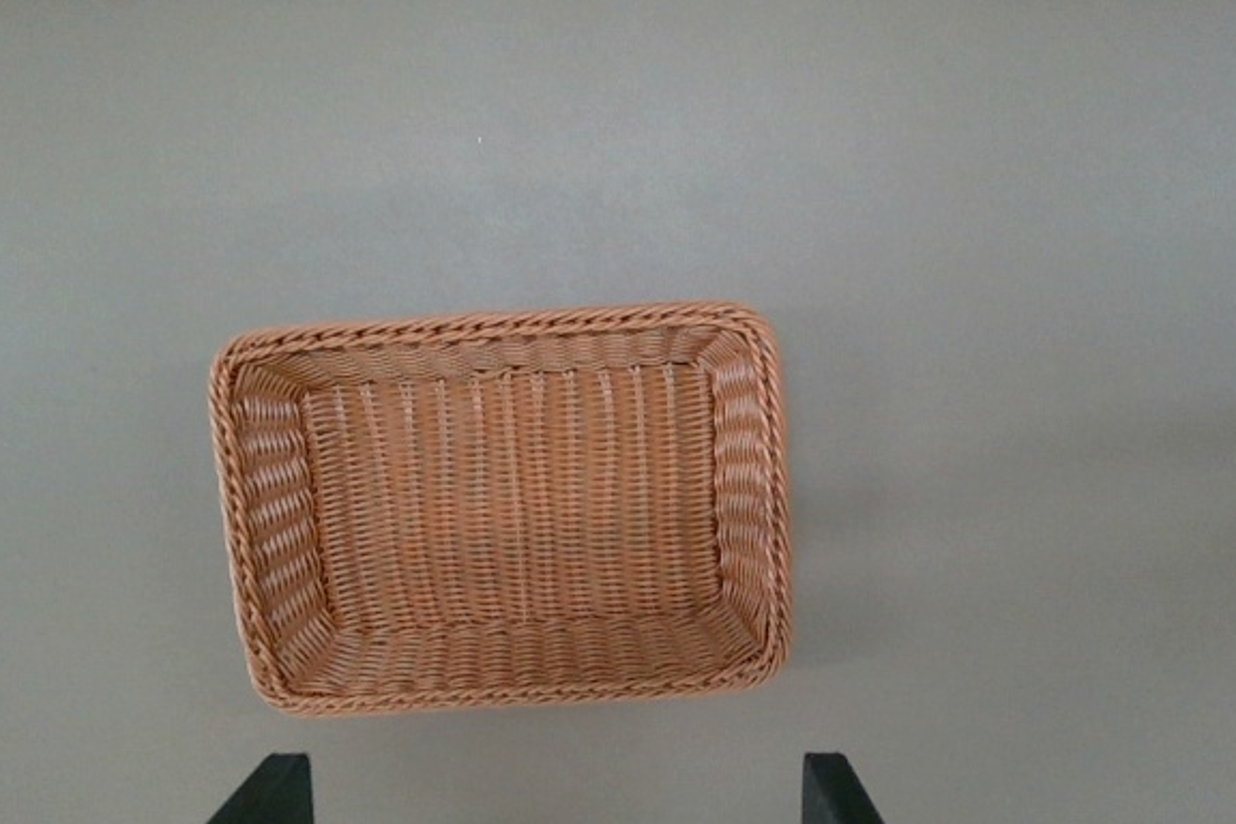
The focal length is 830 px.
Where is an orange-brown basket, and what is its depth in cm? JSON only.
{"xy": [488, 507], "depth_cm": 56.1}
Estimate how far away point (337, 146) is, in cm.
52.9
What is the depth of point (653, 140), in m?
0.531
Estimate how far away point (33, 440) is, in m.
0.552
